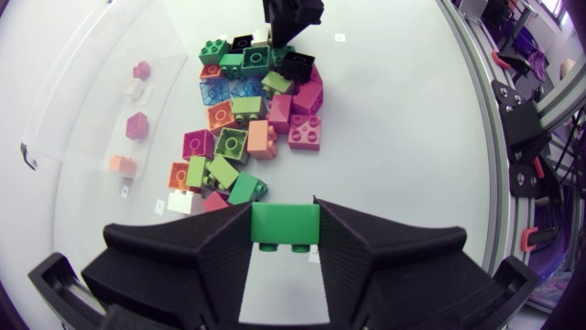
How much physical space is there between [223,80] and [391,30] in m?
0.268

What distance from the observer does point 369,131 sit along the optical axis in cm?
21.4

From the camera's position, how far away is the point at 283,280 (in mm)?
178

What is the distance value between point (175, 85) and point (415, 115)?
34.5cm

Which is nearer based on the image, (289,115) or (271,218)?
(271,218)

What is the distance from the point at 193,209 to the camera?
0.627 ft

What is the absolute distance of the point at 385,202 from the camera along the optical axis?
0.187 meters

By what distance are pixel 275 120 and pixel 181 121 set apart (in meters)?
0.146

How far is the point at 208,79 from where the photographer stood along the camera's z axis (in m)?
0.248

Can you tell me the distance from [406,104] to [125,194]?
1.331 feet

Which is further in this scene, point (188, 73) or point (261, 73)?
point (188, 73)

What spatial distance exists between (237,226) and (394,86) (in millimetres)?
245

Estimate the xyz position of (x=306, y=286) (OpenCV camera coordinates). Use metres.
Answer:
(0.022, 0.135, 0.172)

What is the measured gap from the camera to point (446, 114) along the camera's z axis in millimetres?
203

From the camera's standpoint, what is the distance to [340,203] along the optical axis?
195 mm

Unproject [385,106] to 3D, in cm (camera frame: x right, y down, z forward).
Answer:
(11.9, -5.0, 22.0)

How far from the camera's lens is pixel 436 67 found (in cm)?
22.7

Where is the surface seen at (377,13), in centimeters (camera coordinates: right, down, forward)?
(16.3, -23.8, 27.9)

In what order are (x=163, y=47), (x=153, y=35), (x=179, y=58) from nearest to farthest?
(x=153, y=35) < (x=163, y=47) < (x=179, y=58)

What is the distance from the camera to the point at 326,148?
216 millimetres

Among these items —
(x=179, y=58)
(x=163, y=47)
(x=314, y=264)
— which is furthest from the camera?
(x=179, y=58)

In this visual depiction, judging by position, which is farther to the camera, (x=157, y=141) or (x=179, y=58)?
(x=179, y=58)

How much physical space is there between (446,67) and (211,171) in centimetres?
34.9
